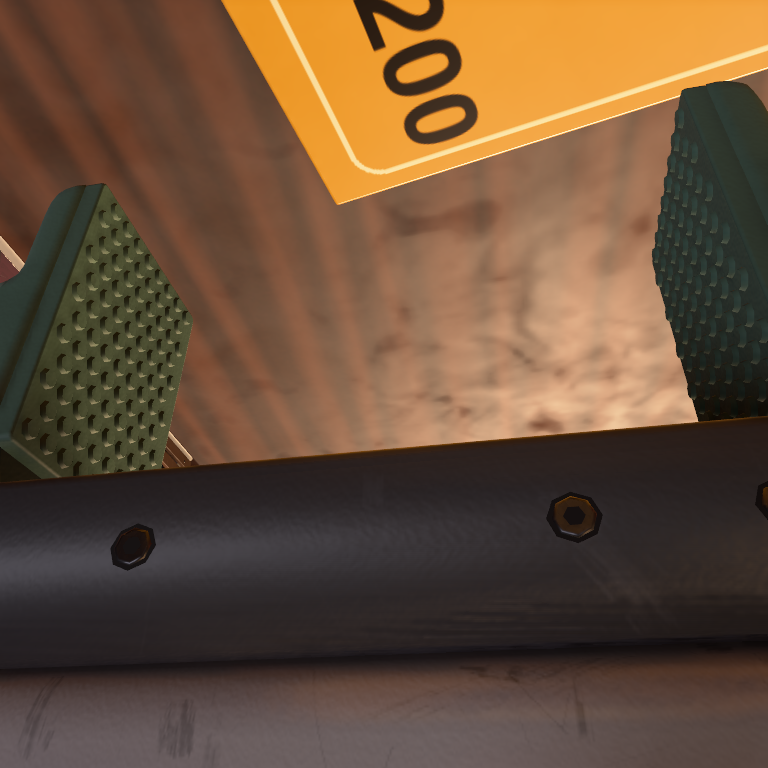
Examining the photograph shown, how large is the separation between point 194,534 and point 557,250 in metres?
0.236

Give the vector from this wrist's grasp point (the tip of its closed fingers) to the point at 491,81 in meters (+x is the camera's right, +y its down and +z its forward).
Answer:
(0.031, -0.064, 0.086)

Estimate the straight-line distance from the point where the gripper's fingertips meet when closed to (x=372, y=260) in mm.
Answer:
154

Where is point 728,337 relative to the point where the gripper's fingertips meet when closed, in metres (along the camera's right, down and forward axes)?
(0.045, 0.023, -0.033)

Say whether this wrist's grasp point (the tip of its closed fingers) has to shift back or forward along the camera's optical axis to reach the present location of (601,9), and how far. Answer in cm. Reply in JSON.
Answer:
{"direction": "forward", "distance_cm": 6.9}

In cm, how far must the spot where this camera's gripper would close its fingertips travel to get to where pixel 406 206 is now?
13.5

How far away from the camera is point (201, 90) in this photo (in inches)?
8.64

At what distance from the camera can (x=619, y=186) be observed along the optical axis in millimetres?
251

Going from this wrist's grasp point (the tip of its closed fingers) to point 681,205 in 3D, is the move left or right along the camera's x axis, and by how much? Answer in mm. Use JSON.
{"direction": "right", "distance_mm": 45}

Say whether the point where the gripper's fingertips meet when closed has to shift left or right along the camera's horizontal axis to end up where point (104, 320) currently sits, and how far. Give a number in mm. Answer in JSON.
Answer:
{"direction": "left", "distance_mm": 48}

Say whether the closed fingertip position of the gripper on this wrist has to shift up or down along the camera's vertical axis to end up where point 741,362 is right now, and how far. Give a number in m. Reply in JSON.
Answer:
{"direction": "down", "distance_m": 0.027}

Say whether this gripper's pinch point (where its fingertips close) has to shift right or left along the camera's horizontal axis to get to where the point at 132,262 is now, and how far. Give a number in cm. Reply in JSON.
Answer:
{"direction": "left", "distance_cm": 4.8}

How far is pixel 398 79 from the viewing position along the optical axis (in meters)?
0.214

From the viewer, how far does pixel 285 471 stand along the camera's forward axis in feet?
0.233

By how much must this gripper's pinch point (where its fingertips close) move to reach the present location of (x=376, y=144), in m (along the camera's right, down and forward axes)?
(-0.004, -0.051, 0.105)

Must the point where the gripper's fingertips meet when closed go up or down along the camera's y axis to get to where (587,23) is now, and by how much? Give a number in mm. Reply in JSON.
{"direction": "up", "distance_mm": 74}

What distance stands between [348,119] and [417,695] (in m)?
0.202

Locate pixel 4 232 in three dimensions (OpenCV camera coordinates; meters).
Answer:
(-0.147, -0.059, 0.267)

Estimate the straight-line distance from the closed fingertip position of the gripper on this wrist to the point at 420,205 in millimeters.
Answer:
135
